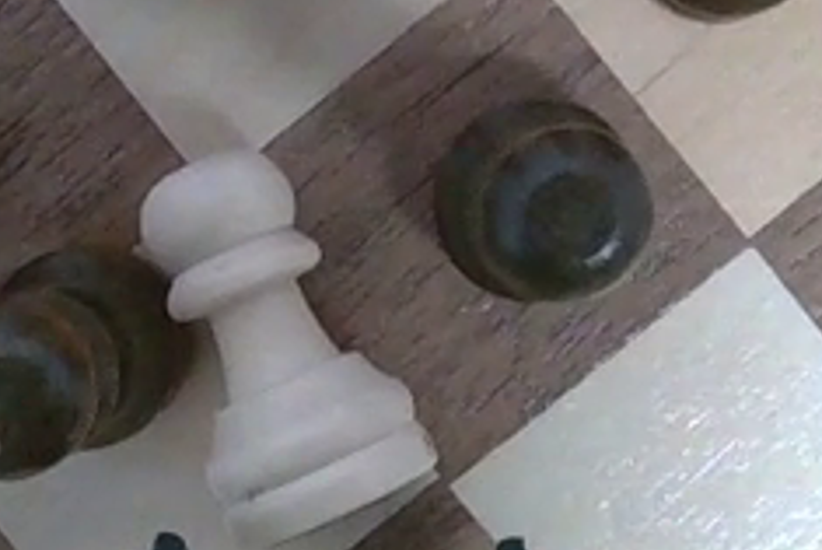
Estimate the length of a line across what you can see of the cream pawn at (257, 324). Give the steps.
Physical size ~ 2.8 cm
Edges: (188, 167), (342, 516)
Apparent size = sqrt((342 - 188)**2 + (516 - 167)**2) = 381 px
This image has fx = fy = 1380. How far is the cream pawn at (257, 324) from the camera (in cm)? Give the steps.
Distance = focal length * physical size / apparent size = 1380 * 2.8 / 381 = 10.1 cm
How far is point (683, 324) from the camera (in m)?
0.108
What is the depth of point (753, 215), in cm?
10.7
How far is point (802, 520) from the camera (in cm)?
10.7
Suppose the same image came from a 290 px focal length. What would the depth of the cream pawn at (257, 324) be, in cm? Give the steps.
Distance = focal length * physical size / apparent size = 290 * 2.8 / 381 = 2.1 cm
